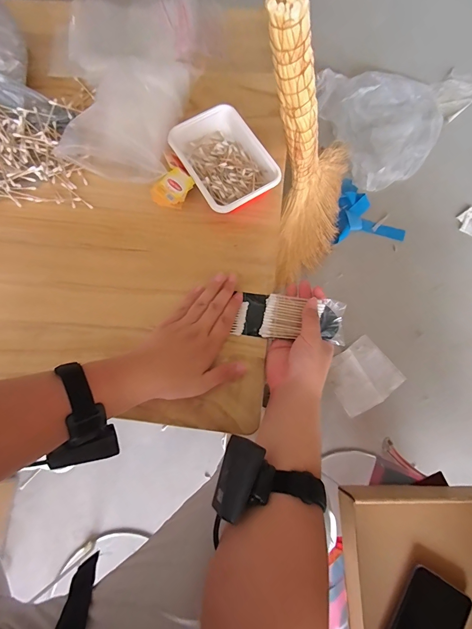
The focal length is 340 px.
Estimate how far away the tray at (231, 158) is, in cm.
52.0
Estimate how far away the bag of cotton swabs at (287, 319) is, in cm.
45.5
